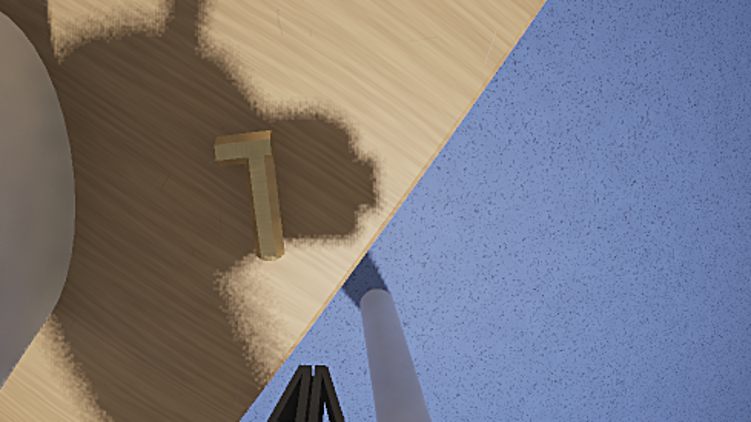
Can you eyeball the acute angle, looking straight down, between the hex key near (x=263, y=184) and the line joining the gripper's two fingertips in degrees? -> About 85°
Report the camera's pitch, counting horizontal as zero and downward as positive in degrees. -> About 76°
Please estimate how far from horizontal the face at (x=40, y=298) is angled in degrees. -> About 80°
